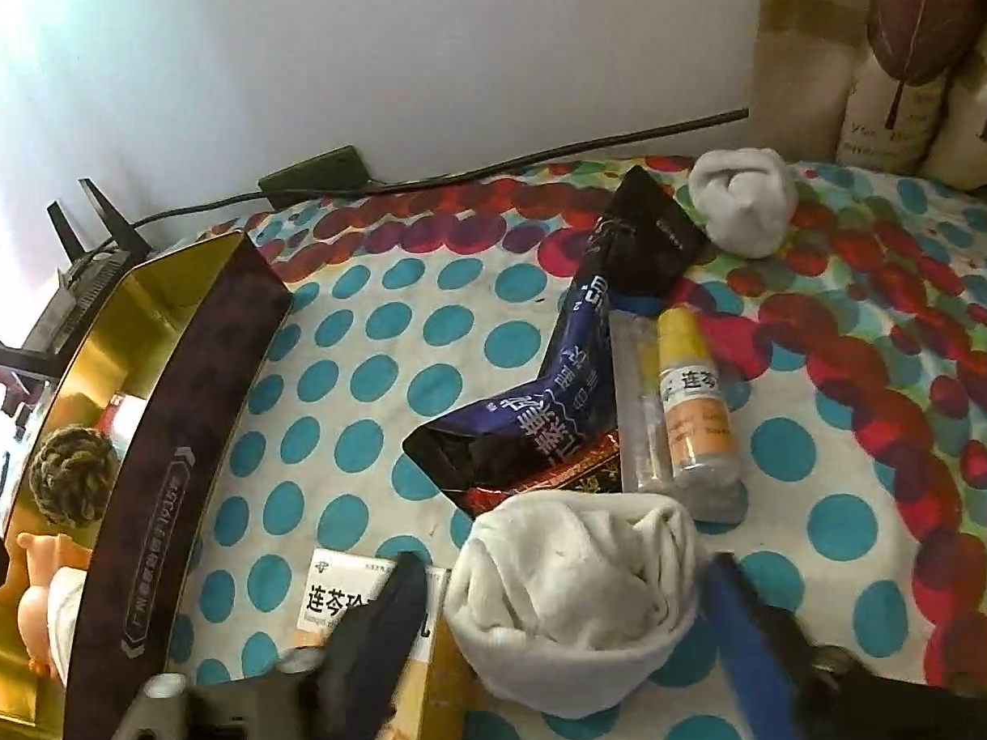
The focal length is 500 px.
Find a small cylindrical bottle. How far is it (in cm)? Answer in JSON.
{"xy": [703, 449], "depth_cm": 13.7}
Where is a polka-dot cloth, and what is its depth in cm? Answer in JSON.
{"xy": [919, 373], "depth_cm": 16.0}
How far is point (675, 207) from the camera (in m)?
0.205
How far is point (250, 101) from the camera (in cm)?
24.4
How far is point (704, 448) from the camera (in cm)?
13.7
